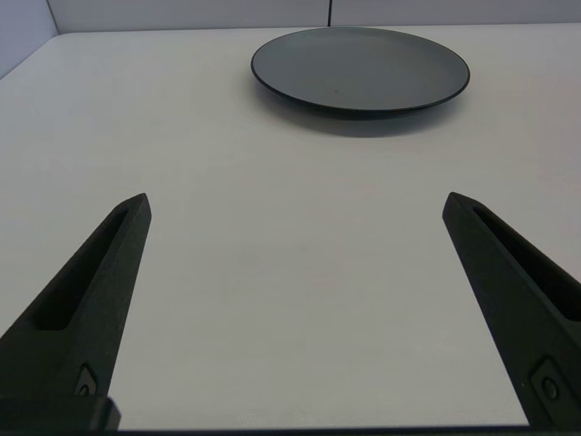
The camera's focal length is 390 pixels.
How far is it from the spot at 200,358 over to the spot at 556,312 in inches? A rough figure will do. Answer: 6 inches
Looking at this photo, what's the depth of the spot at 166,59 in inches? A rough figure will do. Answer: 19 inches
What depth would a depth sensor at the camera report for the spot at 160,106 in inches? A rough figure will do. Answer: 16 inches
